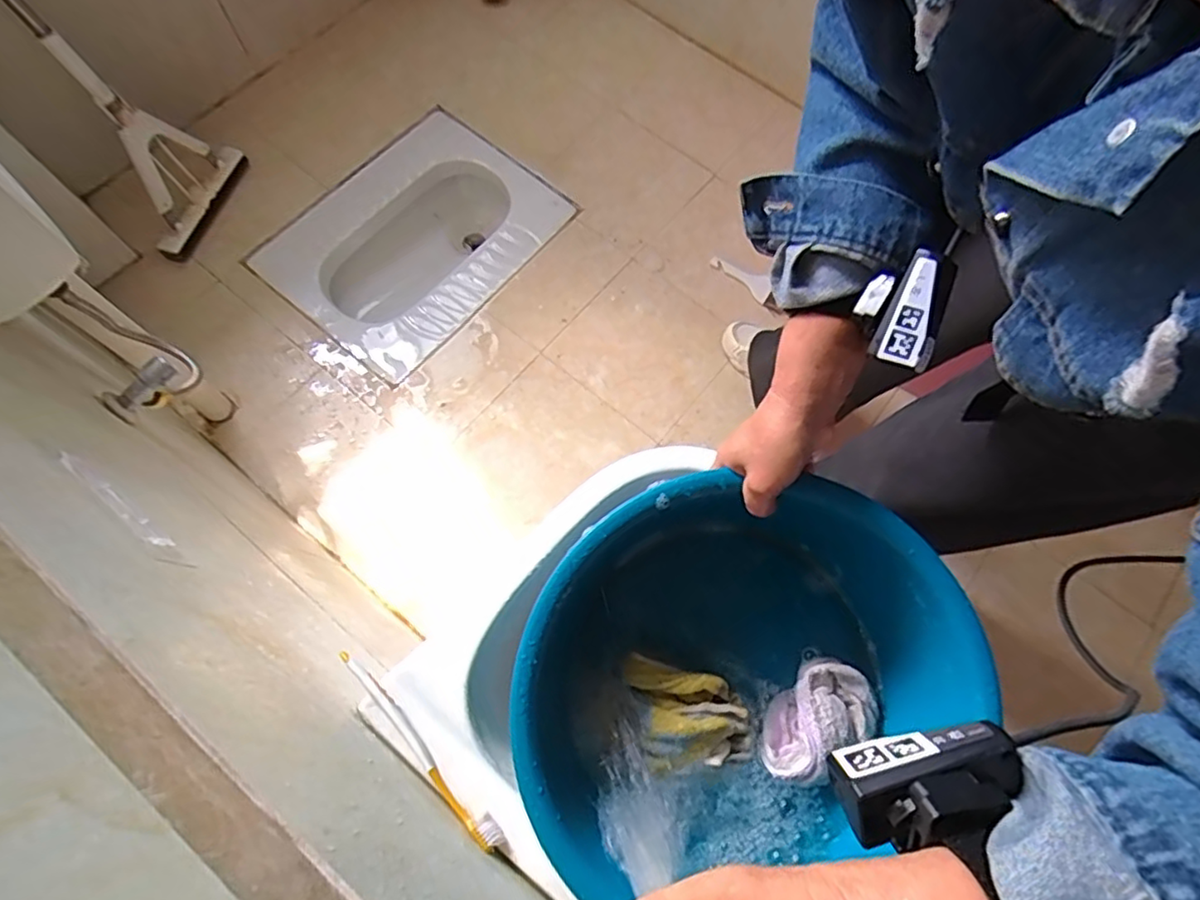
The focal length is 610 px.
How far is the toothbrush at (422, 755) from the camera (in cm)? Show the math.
Opposite edges: (343, 651), (498, 850)
Physical span across the line of sight: about 18.4 cm
Apparent span = sqrt((498 - 343)^2 + (850 - 651)^2) = 252 px
Distance = focal length * physical span / apparent span = 610 * 18.4 / 252 = 44.5 cm
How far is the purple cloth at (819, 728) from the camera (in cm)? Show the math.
Opposite edges: (818, 657), (818, 783)
Physical span across the line of sight: about 10.5 cm
Apparent span = 783 - 657 = 126 px
Distance = focal length * physical span / apparent span = 610 * 10.5 / 126 = 50.8 cm
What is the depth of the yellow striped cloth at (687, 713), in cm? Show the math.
Opposite edges: (625, 659), (747, 756)
Physical span across the line of sight: about 13.0 cm
Apparent span = sqrt((747 - 625)^2 + (756 - 659)^2) = 156 px
Distance = focal length * physical span / apparent span = 610 * 13.0 / 156 = 50.8 cm
